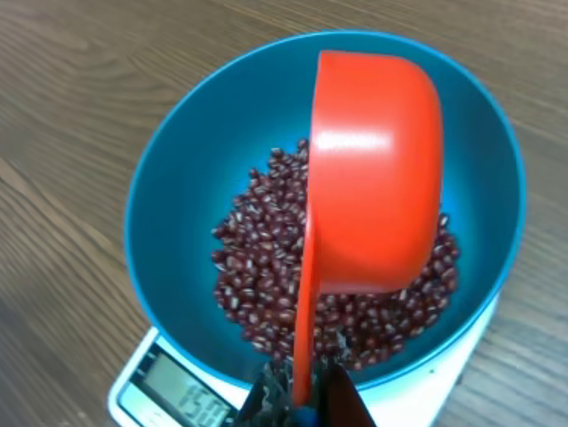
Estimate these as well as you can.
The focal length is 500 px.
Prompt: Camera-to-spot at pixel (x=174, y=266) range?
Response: approximately 23.9 centimeters

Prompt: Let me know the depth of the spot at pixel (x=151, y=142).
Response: approximately 23.8 centimeters

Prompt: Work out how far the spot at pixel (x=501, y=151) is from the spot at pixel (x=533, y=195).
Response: approximately 10.7 centimeters

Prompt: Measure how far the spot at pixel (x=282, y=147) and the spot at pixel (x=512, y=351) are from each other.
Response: approximately 16.7 centimeters

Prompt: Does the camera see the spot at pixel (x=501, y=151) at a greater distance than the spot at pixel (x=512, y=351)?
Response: no

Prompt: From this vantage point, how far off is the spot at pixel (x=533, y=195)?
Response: approximately 28.3 centimeters

